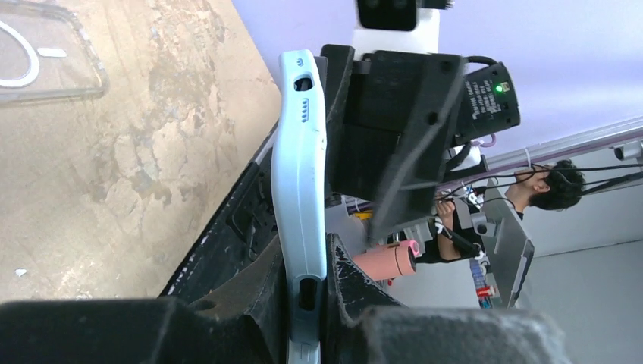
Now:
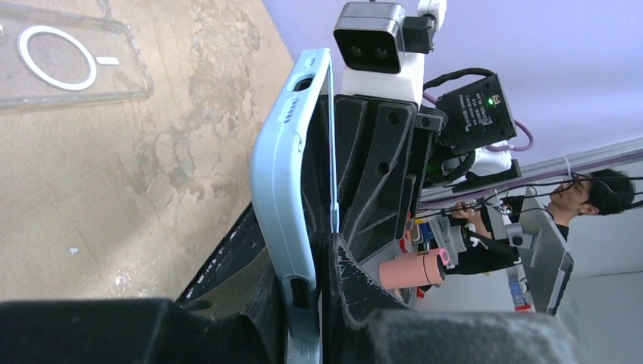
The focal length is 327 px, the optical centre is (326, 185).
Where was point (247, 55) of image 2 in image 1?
[211, 47]
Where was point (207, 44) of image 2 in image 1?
[167, 35]
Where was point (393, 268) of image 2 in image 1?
[366, 262]
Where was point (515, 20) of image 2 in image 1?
[481, 16]
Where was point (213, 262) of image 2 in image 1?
[184, 270]
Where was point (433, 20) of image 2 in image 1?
moved
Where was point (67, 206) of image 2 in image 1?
[11, 222]
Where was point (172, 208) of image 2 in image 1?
[136, 216]
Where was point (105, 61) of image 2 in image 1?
[49, 52]
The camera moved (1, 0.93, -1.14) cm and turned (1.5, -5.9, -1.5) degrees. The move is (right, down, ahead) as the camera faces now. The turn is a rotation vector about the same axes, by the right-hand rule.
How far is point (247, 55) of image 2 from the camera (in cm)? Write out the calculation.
Same point in image 1: (211, 47)
Lens distortion: small
With the camera's turn undone = (211, 47) rotated by (-1.5, 5.9, 1.5) degrees = (252, 58)
Shift in x = 252 - 247 = 5 px, too small to triangulate
Estimated depth: about 52.2 cm
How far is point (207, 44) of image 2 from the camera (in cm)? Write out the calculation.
Same point in image 1: (167, 35)
Lens distortion: small
With the camera's turn undone = (167, 35) rotated by (-1.5, 5.9, 1.5) degrees = (212, 48)
Shift in x = 212 - 207 = 5 px, too small to triangulate
Estimated depth: about 44.6 cm
